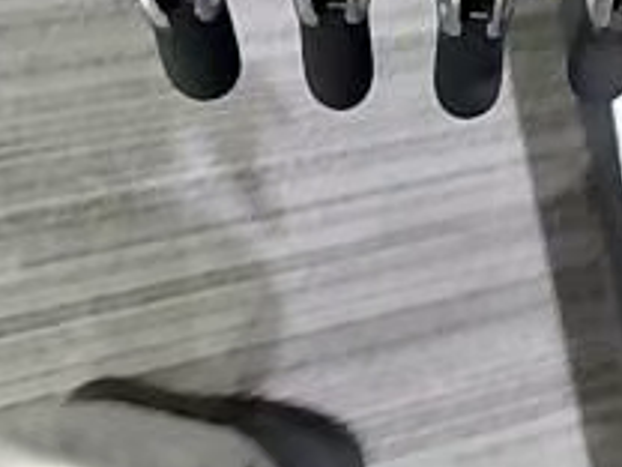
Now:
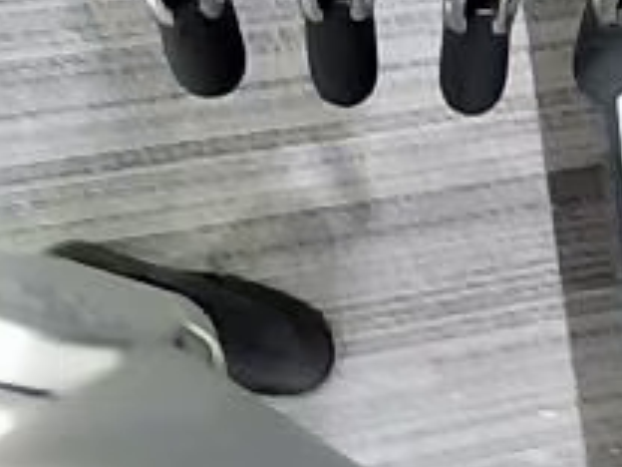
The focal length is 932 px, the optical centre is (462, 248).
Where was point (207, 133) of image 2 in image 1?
[229, 261]
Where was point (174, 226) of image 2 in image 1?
[202, 352]
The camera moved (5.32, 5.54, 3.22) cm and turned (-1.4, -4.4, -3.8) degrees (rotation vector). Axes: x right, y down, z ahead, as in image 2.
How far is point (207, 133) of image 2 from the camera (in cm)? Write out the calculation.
In image 1: (229, 261)
Lens distortion: small
With the camera's turn undone = (229, 261) rotated by (1.4, 4.4, 3.8) degrees = (304, 225)
Shift in x = 304 - 207 = 97 px
Pixels from centre = 304 - 462 = -158 px
Depth = (focal length × move right - pixels from centre × move ahead) / shift = (932 × 5.32 - (-158) × 3.22) / 97 = (4958.24 - (-508.76)) / 97 = 5467 / 97 = 56.4 cm
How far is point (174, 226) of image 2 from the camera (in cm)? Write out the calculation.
In image 1: (202, 352)
Lens distortion: small
With the camera's turn undone = (202, 352) rotated by (1.4, 4.4, 3.8) degrees = (273, 313)
Shift in x = 273 - 174 = 99 px
Pixels from centre = 273 - 462 = -189 px
Depth = (focal length × move right - pixels from centre × move ahead) / shift = (932 × 5.32 - (-189) × 3.22) / 99 = (4958.24 - (-608.58)) / 99 = 5566.82 / 99 = 56.2 cm
